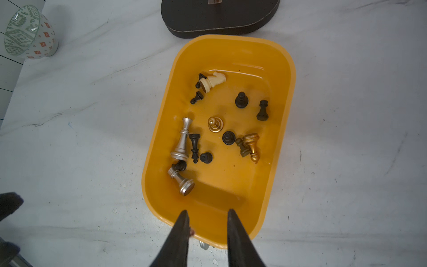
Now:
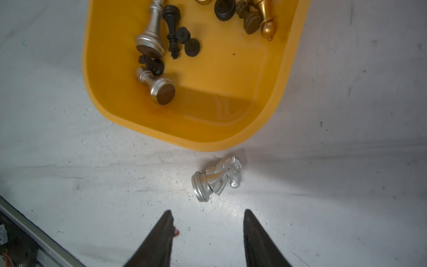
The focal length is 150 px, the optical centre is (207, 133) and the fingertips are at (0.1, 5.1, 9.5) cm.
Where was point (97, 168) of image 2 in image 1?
[125, 234]
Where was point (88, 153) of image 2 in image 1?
[117, 221]
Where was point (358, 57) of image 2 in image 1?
[305, 180]
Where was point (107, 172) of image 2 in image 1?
[133, 238]
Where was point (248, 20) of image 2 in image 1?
[243, 150]
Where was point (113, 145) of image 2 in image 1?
[141, 217]
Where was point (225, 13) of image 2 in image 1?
[229, 140]
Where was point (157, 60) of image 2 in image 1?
[182, 162]
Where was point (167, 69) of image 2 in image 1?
[188, 167]
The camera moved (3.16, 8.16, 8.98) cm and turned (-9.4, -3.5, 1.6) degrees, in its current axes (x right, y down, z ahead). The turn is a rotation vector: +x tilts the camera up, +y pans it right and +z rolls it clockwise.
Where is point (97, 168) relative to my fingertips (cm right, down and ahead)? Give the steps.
Match in image 1: (125, 234)
Lens distortion: small
With the camera's turn undone = (125, 234) rotated by (9.4, 3.5, -1.6) degrees = (145, 201)
Disparity in x = 145 − 97 = 48 px
Pixels from centre = 145 − 207 = -62 px
Depth = (focal length × move right − pixels from centre × move ahead) ÷ disparity = (150 × 3.16 − (-62) × 8.98) ÷ 48 = (474 − (-556.76)) ÷ 48 = 1030.76 ÷ 48 = 21.5 cm
Right of the camera ≈ -15.7 cm
Down from the camera ≈ 4.7 cm
From the fingertips = (right, down, depth) − fingertips = (-15.7, 4.7, 21.5) − (0.1, 5.1, 9.5) = (-15.8, -0.4, 12.0) cm
Would the fingertips close on that exact spot? no
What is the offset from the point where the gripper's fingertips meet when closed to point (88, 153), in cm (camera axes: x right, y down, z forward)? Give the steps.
Match in image 1: (117, 221)
Lens distortion: small
With the camera's turn undone = (117, 221) rotated by (9.4, 3.5, -1.6) degrees = (137, 190)
Disparity in x = 137 − 88 = 49 px
Pixels from centre = 137 − 207 = -70 px
Depth = (focal length × move right − pixels from centre × move ahead) ÷ disparity = (150 × 3.16 − (-70) × 8.98) ÷ 49 = (474 − (-628.6)) ÷ 49 = 1102.6 ÷ 49 = 22.5 cm
Right of the camera ≈ -17.9 cm
Down from the camera ≈ 2.8 cm
From the fingertips = (right, down, depth) − fingertips = (-17.9, 2.8, 22.5) − (0.1, 5.1, 9.5) = (-18.0, -2.3, 13.0) cm
Would the fingertips close on that exact spot? no
